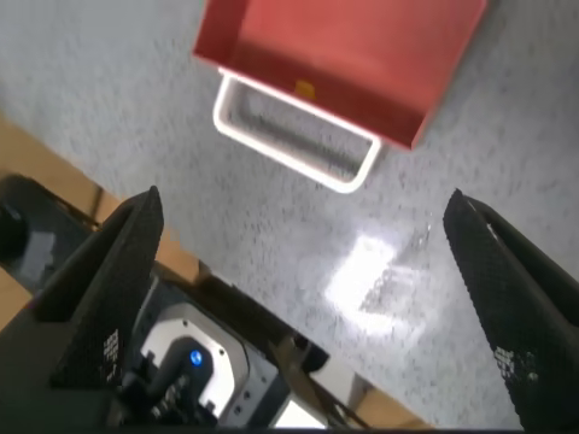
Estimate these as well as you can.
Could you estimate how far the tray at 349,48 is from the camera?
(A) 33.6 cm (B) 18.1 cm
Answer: A
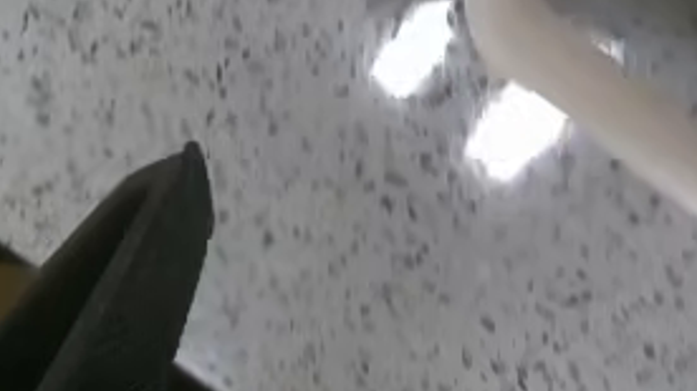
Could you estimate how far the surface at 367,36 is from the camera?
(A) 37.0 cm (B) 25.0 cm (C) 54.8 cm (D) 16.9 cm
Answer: D
